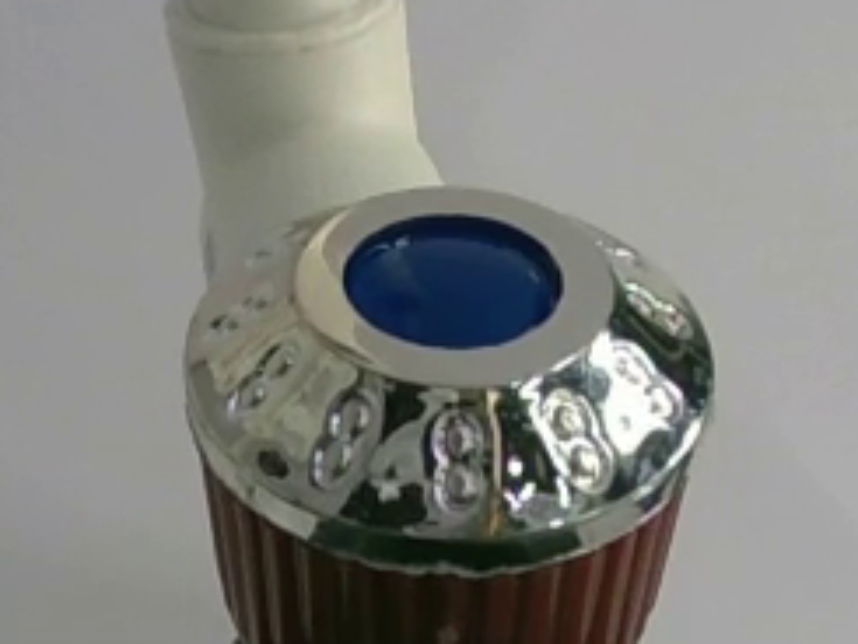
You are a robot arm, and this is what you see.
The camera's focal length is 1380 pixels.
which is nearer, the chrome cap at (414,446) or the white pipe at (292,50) chrome cap
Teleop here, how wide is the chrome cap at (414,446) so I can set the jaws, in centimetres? 3.9
